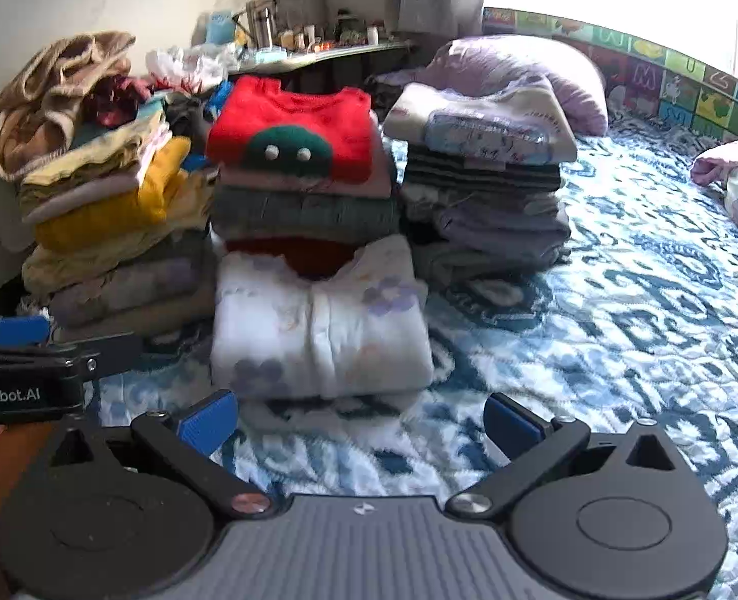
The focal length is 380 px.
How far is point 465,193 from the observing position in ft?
1.41

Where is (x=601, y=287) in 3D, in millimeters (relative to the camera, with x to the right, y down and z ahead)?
(322, -18, 452)

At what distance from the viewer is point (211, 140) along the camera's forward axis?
359 mm

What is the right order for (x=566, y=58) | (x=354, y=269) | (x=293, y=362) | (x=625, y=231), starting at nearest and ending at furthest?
(x=293, y=362)
(x=354, y=269)
(x=625, y=231)
(x=566, y=58)

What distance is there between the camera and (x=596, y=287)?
17.84 inches

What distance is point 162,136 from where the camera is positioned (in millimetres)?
407

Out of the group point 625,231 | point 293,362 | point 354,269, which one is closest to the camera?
point 293,362

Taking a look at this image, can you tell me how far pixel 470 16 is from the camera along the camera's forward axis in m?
1.33

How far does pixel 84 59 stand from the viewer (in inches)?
29.37

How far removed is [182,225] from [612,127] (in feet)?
4.88

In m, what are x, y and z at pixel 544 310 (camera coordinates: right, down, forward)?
(0.214, 0.012, 0.426)

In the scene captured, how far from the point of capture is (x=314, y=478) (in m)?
0.29

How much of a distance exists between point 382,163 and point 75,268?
38.7 cm

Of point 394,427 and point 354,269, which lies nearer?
point 394,427

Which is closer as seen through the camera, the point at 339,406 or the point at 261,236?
the point at 339,406

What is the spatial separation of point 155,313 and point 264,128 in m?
0.25

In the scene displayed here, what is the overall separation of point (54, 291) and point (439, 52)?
1382 mm

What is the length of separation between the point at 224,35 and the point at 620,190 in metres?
1.67

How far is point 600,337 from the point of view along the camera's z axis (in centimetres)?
38.7

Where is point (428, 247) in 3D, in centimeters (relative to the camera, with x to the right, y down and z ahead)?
(7.2, -6.5, 45.6)

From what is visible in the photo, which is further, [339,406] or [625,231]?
[625,231]

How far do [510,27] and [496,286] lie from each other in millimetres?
1538

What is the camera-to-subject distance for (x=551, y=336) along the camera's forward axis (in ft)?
1.29
